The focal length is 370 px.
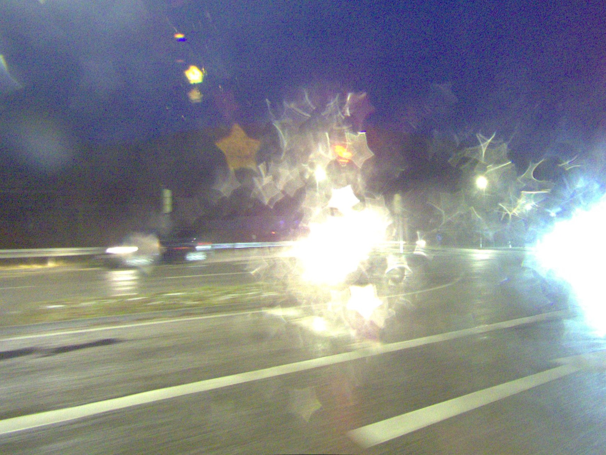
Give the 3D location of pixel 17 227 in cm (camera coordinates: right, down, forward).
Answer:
(-1425, 0, 1910)

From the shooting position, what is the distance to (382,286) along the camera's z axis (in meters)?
8.81

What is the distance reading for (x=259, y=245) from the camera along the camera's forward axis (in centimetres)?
2514

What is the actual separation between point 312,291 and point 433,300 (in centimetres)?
252

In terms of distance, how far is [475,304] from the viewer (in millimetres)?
7235

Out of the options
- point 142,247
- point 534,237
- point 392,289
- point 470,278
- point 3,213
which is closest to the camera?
point 392,289

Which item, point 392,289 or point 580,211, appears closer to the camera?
point 392,289

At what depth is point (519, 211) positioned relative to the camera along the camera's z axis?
3580 cm

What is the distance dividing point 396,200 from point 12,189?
56.2m

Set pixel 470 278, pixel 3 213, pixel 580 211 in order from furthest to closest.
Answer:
pixel 580 211 > pixel 3 213 > pixel 470 278

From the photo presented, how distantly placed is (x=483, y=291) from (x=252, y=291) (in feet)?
17.1

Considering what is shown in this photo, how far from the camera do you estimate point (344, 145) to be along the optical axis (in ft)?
30.4

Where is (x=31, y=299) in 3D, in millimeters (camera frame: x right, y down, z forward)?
(-4854, 1236, 6826)

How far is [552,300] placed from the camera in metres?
7.52

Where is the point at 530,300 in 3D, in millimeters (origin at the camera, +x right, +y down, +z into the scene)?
(4656, 1436, 7458)

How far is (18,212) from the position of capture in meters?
19.2

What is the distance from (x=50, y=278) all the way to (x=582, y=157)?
29272 mm

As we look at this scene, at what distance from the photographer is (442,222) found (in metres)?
28.3

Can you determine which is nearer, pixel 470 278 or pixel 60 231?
pixel 470 278

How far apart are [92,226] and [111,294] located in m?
16.0

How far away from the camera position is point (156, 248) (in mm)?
15509

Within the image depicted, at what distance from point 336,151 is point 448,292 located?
4.21 m

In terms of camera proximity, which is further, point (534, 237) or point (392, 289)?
point (534, 237)
